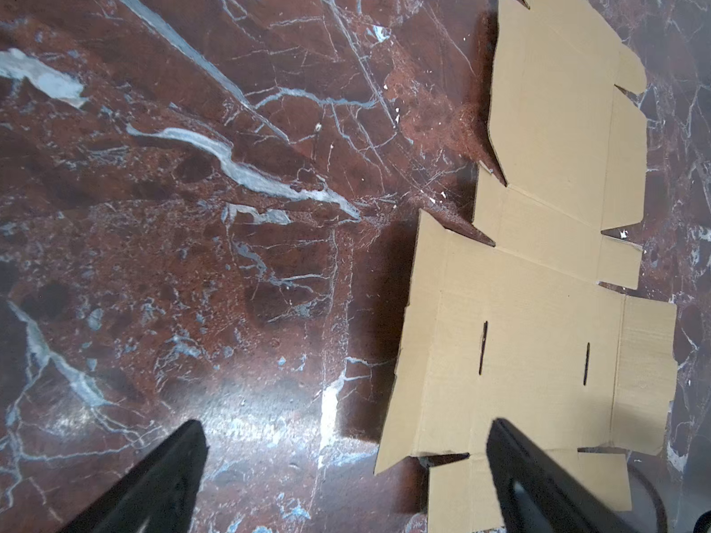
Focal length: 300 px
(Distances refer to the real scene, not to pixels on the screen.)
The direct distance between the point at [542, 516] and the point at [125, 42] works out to 22.5 centimeters.
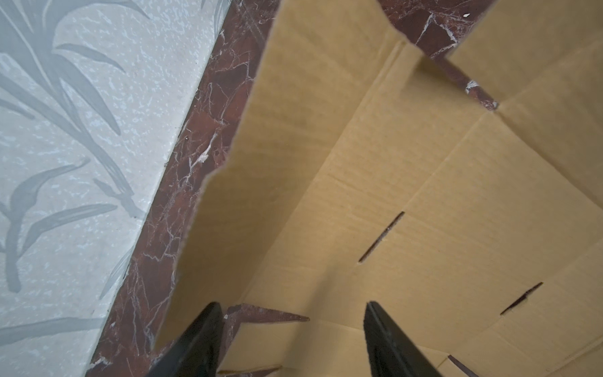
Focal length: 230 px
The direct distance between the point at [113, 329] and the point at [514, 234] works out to 57.9 centimeters.
